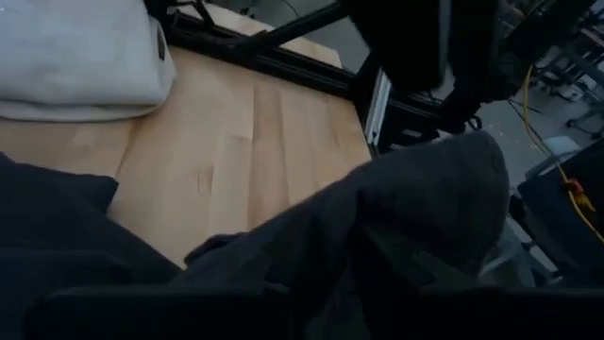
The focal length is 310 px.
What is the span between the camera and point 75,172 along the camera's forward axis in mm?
281

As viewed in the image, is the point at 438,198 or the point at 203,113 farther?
the point at 203,113

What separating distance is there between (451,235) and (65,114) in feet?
1.190

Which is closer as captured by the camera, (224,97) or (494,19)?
(494,19)

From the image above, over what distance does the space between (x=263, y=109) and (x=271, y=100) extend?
27mm

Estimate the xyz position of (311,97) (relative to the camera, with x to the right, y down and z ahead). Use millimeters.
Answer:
(13, -130, 530)

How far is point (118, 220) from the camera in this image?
0.271 meters

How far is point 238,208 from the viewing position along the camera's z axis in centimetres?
33.0

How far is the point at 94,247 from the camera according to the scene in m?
0.232

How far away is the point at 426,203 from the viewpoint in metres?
0.100

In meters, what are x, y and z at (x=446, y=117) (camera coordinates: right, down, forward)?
(0.308, -0.119, 0.657)

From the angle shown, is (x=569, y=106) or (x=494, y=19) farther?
(x=569, y=106)

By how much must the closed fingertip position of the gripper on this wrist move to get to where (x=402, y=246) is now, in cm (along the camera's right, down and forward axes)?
(1.4, -0.1, -3.4)

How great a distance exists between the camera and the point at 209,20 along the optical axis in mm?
500

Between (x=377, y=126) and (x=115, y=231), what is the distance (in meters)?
0.413

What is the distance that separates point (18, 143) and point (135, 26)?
7.12 inches

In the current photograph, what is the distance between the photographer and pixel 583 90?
423.7 centimetres

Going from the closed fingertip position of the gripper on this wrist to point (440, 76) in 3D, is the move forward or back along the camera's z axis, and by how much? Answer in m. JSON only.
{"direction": "back", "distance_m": 0.025}

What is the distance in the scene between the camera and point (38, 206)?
0.229 meters

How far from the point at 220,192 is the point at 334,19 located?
30.9 centimetres

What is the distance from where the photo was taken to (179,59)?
1.460 feet

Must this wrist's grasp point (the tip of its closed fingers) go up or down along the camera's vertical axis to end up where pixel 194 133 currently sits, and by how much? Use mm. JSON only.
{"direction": "up", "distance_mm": 67}

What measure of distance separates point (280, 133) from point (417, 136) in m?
0.350

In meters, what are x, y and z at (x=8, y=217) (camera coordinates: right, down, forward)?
(-0.215, 0.033, 0.220)

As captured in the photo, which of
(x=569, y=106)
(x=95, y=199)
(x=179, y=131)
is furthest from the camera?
(x=569, y=106)

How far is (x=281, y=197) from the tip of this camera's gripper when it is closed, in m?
0.258

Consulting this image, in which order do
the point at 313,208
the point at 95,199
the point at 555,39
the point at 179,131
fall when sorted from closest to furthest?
the point at 313,208 < the point at 95,199 < the point at 179,131 < the point at 555,39
